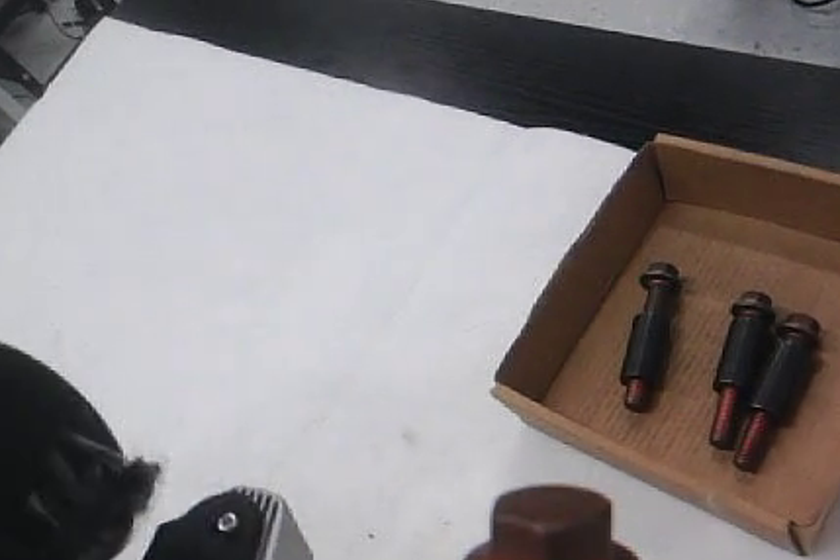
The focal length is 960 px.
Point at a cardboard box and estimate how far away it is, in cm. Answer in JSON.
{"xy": [590, 316], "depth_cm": 47.4}
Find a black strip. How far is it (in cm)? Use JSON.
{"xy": [510, 83], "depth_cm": 57.5}
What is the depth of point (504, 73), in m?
0.581
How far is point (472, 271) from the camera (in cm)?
51.8
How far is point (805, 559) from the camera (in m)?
0.394
